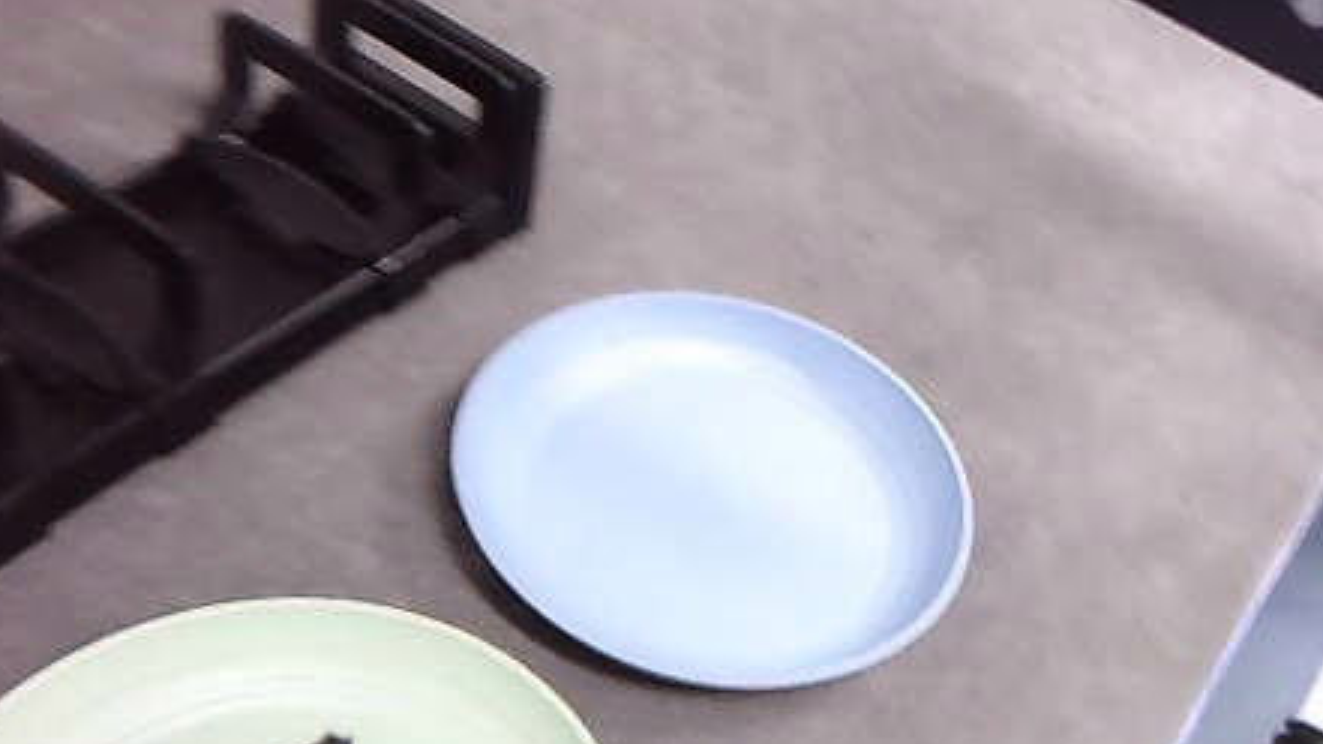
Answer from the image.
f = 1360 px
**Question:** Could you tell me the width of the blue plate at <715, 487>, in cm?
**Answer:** My estimate is 20.4 centimeters.

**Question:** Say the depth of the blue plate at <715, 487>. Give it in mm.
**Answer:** I'd say 541 millimeters.

